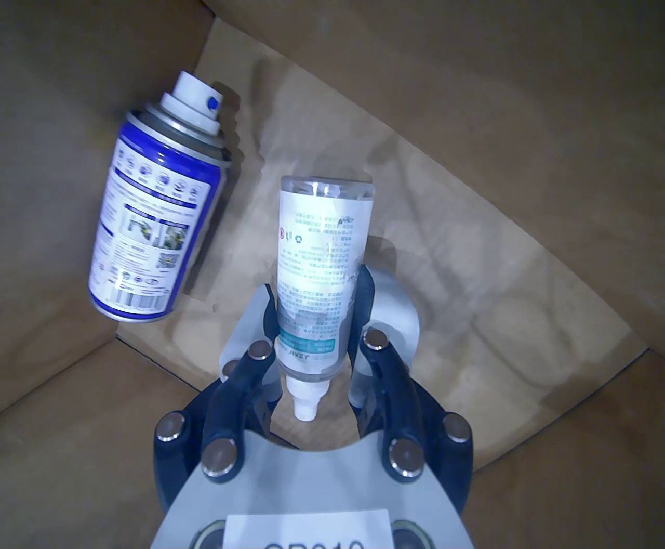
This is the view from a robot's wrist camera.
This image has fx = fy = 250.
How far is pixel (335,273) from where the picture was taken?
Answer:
11.1 centimeters.
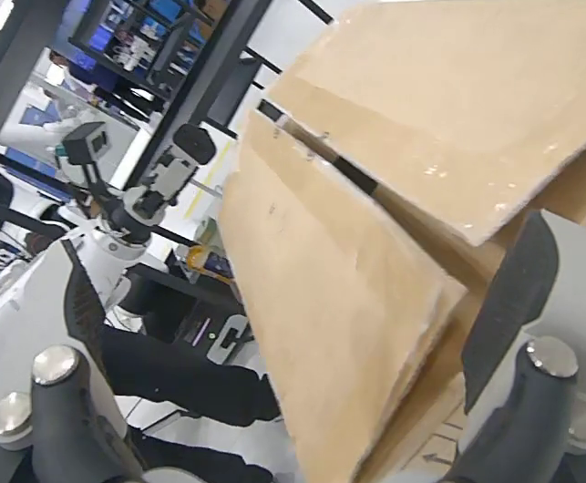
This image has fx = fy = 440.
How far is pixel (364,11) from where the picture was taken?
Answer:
33.6 centimeters.
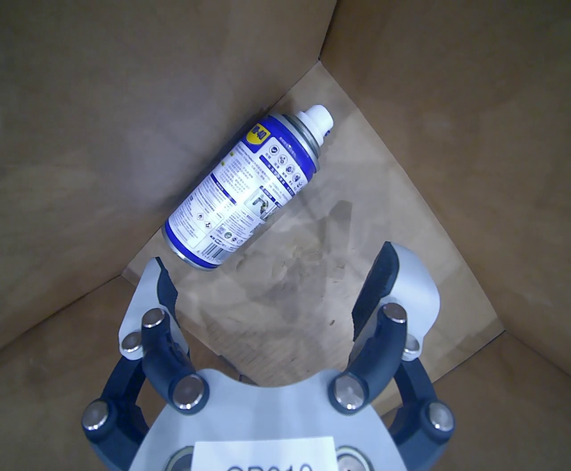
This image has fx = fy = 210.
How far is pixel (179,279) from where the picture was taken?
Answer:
18.4 centimeters.
